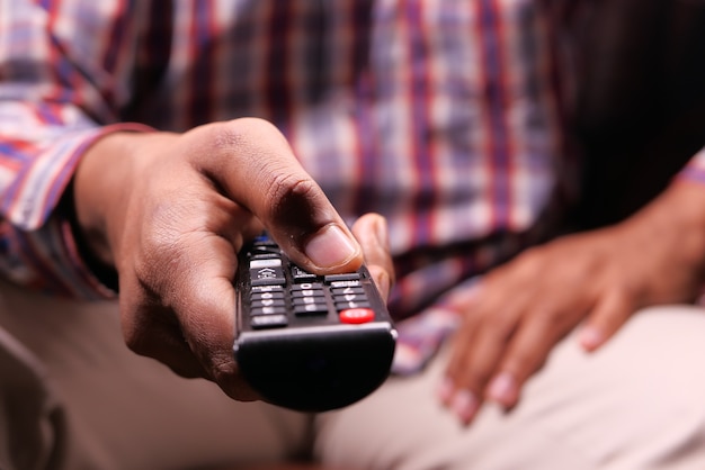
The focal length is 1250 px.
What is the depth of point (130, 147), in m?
0.474
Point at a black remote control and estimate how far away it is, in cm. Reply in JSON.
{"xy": [310, 332], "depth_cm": 35.7}
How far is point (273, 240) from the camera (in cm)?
40.4
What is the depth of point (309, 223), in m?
0.390
